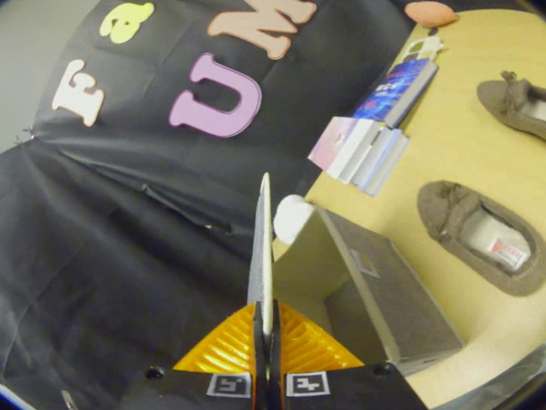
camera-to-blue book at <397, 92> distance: 0.482 metres
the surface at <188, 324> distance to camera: 0.515 metres
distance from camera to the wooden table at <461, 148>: 0.324 metres
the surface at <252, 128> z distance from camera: 0.854 metres
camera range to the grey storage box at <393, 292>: 0.211 metres
